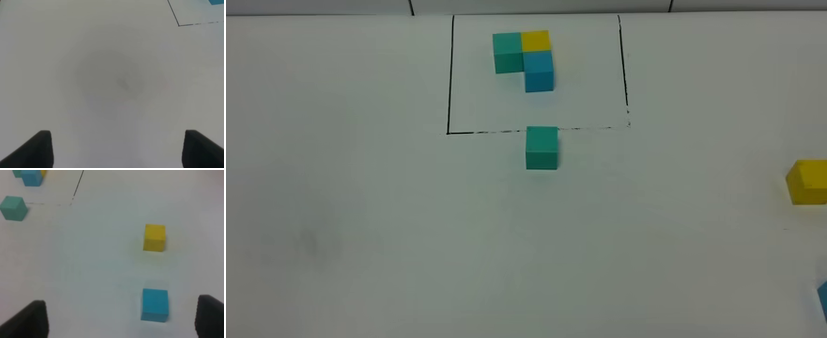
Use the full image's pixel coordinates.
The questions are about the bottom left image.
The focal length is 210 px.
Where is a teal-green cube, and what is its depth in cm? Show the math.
Position in the image: (13, 207)
Edge pixels: (12, 220), (14, 196)
Apparent size = √((14 − 12)² + (220 − 196)²) = 24 px
Physical size ≈ 5.3 cm
Distance = focal length × physical size / apparent size = 210 × 5.3 / 24 = 46.4 cm
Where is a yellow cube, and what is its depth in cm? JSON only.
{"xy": [154, 237], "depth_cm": 40.8}
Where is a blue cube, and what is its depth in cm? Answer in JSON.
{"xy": [154, 304], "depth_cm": 32.4}
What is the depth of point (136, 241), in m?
0.450
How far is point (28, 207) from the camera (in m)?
0.523
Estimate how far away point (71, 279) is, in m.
0.391
